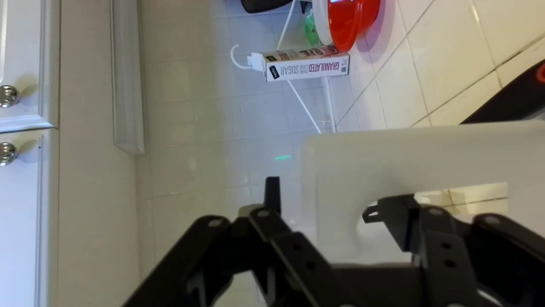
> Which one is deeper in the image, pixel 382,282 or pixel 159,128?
Pixel 159,128
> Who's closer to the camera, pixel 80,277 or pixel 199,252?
Pixel 199,252
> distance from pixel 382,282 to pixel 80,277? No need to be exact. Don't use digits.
Forty-nine centimetres
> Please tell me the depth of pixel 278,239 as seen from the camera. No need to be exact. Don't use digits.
Ten centimetres
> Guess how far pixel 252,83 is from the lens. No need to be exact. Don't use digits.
Eighty centimetres
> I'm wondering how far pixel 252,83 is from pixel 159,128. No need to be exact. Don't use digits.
Twenty-six centimetres
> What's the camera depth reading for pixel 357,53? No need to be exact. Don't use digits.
Fifty-nine centimetres
